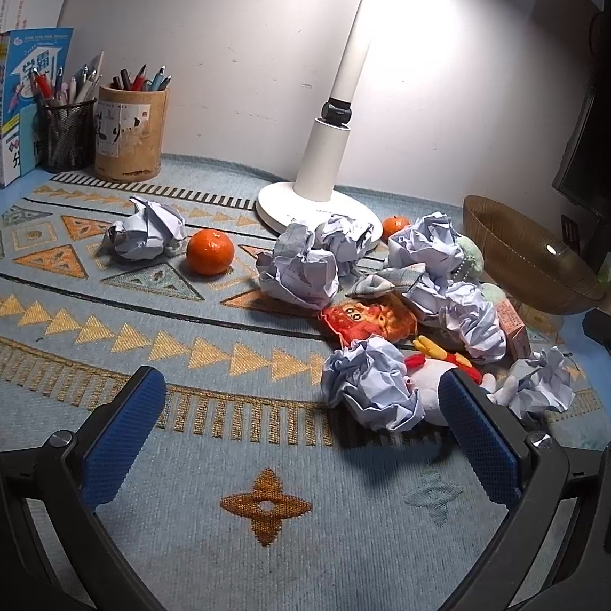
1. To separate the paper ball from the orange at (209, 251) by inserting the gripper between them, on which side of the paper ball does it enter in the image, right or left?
left
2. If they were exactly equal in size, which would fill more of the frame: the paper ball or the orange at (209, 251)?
the paper ball
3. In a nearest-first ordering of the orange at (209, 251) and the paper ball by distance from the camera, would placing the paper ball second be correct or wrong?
wrong
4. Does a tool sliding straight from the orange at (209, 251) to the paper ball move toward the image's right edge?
yes
